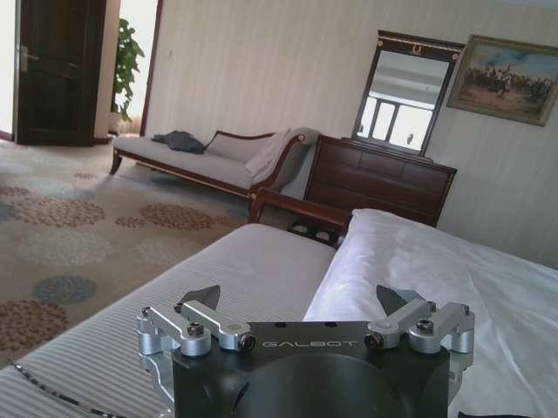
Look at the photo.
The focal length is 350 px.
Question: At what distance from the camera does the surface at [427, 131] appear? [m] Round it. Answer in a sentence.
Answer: The camera is separated from the surface at [427, 131] by 3.1 m.

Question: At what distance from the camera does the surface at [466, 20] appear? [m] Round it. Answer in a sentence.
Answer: The camera is separated from the surface at [466, 20] by 2.9 m.

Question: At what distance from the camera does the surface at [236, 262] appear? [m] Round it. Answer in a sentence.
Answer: The camera is separated from the surface at [236, 262] by 1.1 m.

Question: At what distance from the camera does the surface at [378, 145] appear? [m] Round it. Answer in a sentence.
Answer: The camera is separated from the surface at [378, 145] by 3.3 m.

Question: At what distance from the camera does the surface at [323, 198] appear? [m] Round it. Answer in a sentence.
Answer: The camera is separated from the surface at [323, 198] by 3.1 m.

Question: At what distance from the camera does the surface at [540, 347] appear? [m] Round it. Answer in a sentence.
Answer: The camera is separated from the surface at [540, 347] by 0.7 m.

